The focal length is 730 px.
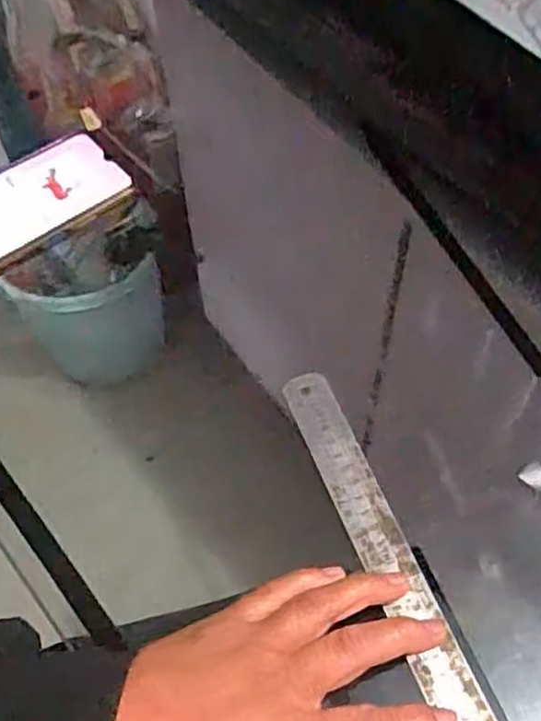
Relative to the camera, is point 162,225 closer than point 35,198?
No

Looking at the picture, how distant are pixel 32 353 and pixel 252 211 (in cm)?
48.1

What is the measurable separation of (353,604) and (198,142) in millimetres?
828

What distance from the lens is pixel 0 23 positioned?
122.6 centimetres

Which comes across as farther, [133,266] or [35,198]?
[133,266]

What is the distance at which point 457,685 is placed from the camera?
35.5 centimetres

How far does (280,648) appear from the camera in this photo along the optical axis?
0.34 meters

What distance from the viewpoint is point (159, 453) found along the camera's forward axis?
138.0 centimetres

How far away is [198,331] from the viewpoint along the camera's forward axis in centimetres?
127.1

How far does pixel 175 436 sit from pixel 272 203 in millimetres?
483

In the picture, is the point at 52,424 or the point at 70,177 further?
the point at 52,424

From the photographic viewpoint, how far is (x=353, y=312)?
1.23 meters

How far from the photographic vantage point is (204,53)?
0.95m

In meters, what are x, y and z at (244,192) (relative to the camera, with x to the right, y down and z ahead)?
(-0.034, -0.236, 1.111)

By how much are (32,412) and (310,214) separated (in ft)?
2.08

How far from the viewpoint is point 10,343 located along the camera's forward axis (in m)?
1.32

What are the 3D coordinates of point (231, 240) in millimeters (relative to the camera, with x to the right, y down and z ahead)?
(-57, -177, 1164)

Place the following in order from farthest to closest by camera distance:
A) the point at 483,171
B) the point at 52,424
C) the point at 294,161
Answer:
1. the point at 52,424
2. the point at 294,161
3. the point at 483,171

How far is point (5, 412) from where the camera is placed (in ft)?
4.52

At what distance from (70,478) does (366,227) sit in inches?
28.65

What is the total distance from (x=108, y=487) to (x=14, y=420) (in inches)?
8.17

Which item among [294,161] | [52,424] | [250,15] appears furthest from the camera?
[52,424]

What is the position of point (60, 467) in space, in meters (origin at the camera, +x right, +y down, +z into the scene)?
(-0.398, 0.207, 1.405)
